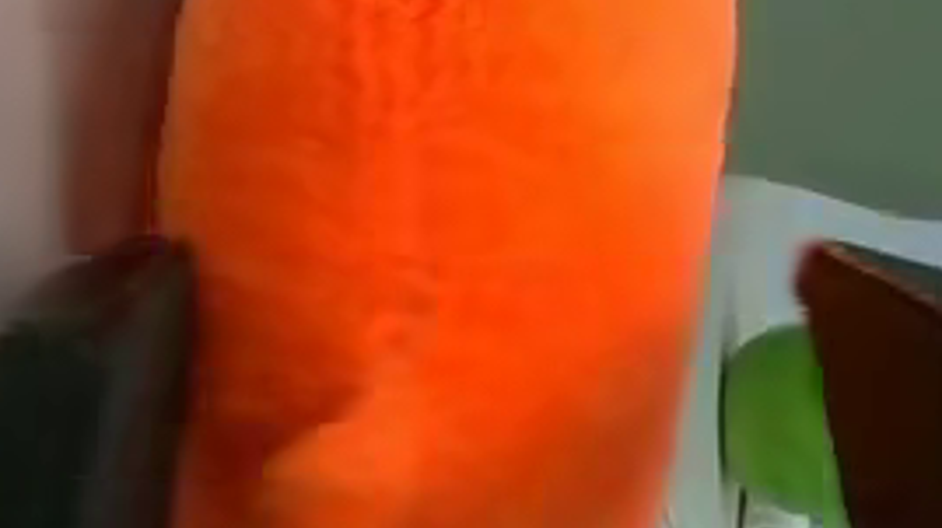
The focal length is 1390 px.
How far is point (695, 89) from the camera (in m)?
0.106
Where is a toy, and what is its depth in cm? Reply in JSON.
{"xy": [442, 166], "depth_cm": 9.2}
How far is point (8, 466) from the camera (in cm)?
7.2
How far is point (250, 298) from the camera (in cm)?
9.6
